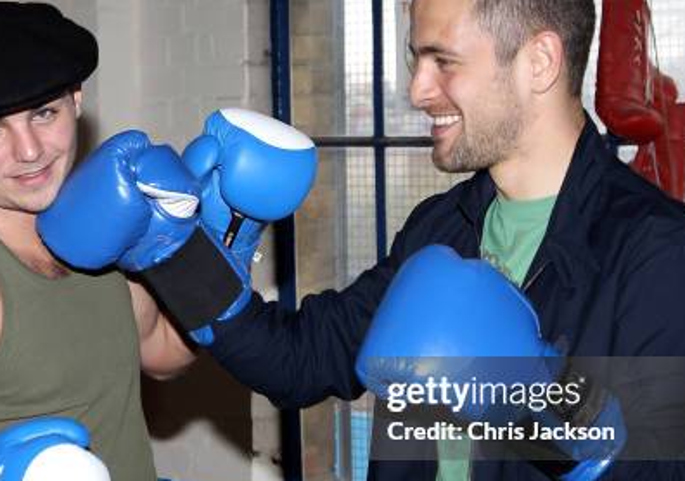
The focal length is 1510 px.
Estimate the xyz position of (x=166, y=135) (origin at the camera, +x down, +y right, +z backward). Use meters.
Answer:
(-0.26, -0.44, -3.81)

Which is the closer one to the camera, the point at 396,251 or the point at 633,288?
the point at 633,288

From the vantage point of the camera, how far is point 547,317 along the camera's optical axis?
1.70 meters

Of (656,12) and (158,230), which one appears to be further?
(656,12)

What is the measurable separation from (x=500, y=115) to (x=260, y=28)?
1944 millimetres

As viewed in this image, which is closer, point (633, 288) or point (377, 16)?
point (633, 288)

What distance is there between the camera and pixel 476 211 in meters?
1.86

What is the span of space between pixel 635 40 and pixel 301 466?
1489 mm

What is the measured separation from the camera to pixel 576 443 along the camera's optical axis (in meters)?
1.51

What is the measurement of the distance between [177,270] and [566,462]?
1.96ft

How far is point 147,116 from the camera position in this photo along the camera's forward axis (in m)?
3.87

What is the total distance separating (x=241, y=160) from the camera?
1.97 m

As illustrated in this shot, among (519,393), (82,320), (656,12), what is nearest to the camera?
(519,393)

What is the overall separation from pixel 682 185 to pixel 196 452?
1564 mm

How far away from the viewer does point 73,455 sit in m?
1.57

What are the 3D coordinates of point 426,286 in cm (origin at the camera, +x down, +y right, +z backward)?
(5, 9, -164)

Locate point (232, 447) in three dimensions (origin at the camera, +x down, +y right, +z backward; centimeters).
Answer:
(52, -27, -376)

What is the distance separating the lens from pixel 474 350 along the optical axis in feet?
5.20

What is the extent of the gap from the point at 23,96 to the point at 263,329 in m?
0.43

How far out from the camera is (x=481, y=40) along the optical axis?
180 cm

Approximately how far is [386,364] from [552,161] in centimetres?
34

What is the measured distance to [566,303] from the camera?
1.69 m

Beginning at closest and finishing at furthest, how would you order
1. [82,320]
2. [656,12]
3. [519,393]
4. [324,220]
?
[519,393]
[82,320]
[656,12]
[324,220]
